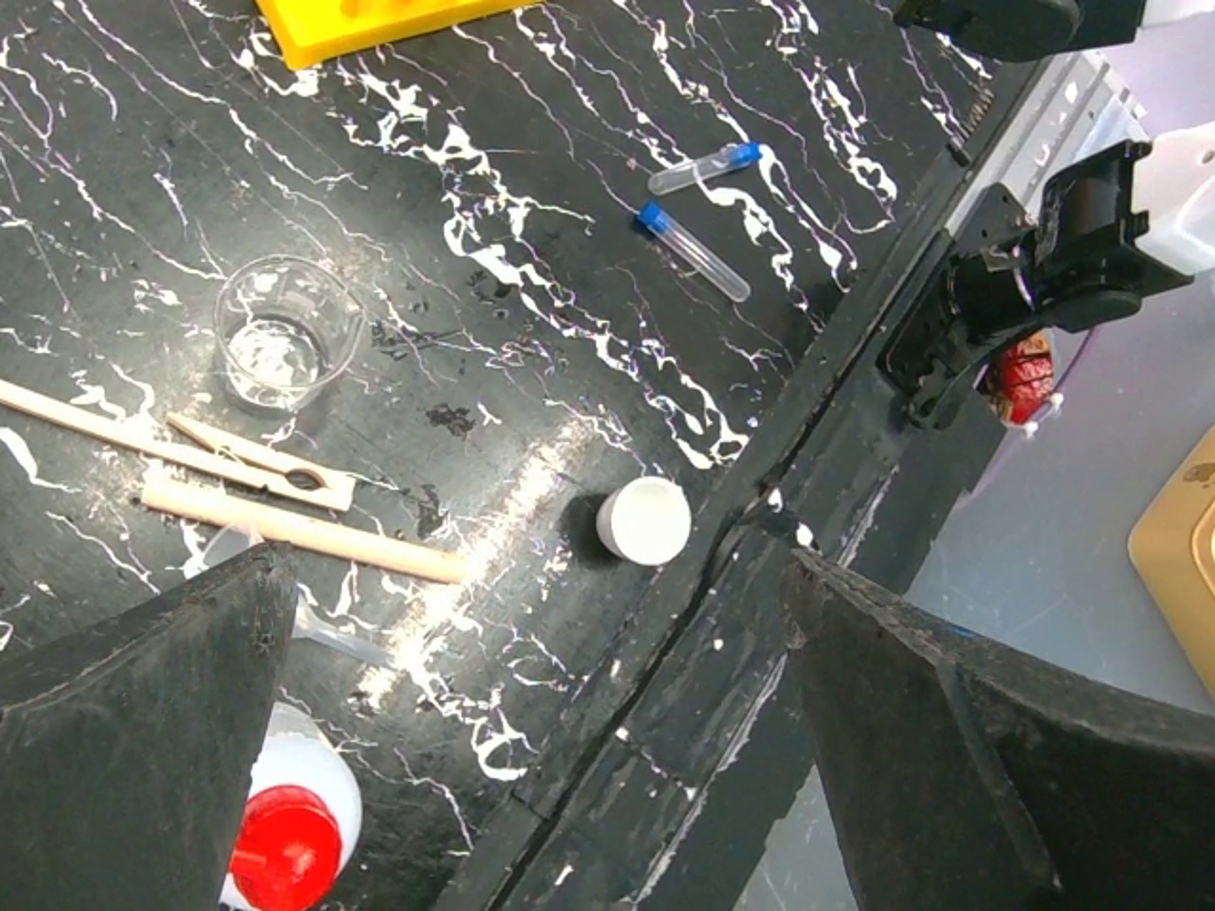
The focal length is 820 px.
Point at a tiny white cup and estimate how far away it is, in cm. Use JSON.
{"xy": [642, 520], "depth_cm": 42.1}
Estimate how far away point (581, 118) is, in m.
0.482
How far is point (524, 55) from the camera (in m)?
0.473
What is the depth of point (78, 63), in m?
0.379
